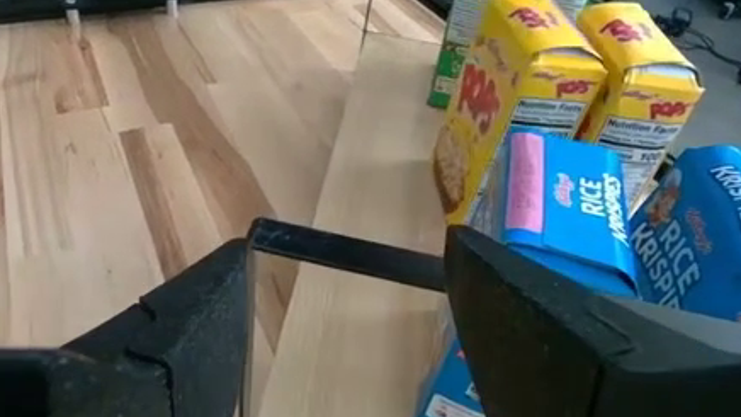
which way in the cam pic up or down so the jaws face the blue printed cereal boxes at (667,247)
down
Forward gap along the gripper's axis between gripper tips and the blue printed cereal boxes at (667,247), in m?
0.090
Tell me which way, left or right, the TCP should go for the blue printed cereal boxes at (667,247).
right
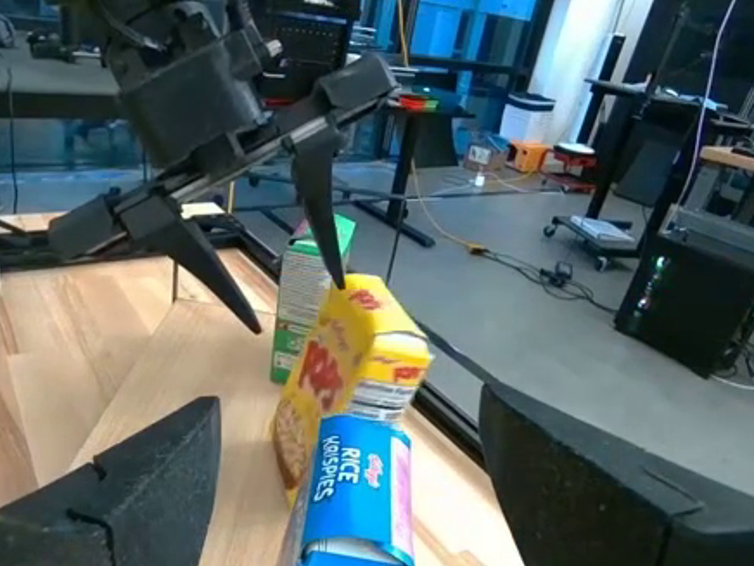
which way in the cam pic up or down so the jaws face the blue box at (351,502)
down
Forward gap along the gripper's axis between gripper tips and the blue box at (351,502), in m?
0.055
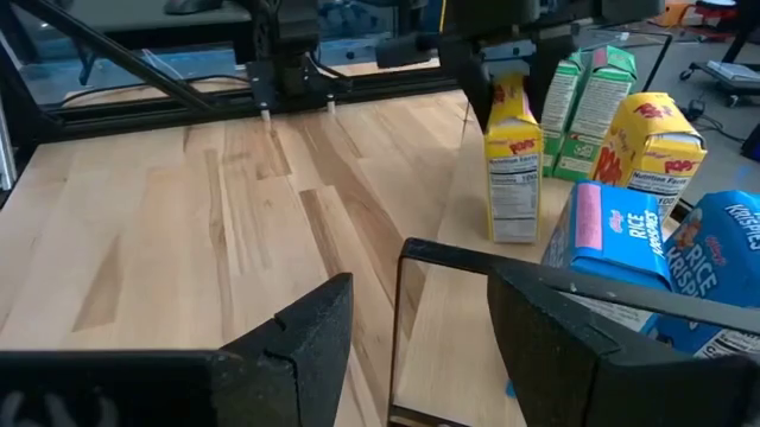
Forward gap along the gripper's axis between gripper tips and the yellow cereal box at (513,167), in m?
0.196
